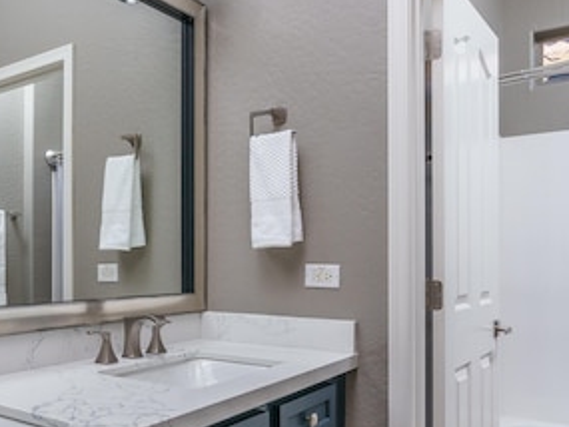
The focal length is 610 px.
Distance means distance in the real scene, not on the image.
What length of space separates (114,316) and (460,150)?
1.19m

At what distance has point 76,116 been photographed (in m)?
1.76

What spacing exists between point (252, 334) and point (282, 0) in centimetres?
109

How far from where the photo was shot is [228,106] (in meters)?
2.12

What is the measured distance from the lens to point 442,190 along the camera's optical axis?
1.86 meters

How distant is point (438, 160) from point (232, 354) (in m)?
0.84

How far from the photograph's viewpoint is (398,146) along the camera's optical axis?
1.80 metres

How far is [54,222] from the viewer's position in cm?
165

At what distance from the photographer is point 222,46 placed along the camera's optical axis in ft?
7.09

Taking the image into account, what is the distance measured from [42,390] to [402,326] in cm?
100

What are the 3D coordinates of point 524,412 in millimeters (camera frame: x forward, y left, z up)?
(3264, -1223, -1043)

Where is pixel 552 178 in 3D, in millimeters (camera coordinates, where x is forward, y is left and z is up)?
(3313, -1322, 159)

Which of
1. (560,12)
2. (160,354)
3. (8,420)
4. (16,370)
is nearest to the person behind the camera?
(8,420)

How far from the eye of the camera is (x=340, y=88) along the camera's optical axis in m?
1.93

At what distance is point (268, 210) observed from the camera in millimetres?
1929

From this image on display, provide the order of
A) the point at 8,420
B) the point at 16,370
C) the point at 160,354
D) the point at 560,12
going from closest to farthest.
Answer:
the point at 8,420 < the point at 16,370 < the point at 160,354 < the point at 560,12

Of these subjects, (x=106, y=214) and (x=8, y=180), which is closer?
(x=8, y=180)

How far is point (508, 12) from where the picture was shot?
3.50 meters

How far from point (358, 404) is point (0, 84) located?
1349mm

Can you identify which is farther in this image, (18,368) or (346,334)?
(346,334)

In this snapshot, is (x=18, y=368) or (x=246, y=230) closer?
(x=18, y=368)

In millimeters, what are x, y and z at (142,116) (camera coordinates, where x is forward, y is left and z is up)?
(1989, 473, 315)

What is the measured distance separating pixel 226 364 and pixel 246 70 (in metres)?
0.98
